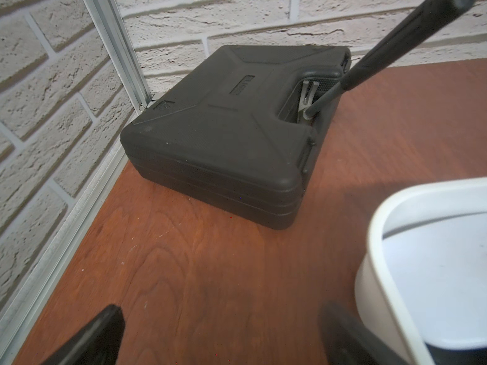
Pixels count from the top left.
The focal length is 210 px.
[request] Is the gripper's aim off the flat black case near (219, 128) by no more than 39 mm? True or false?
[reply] false
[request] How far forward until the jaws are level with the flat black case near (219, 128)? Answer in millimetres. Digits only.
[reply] 128
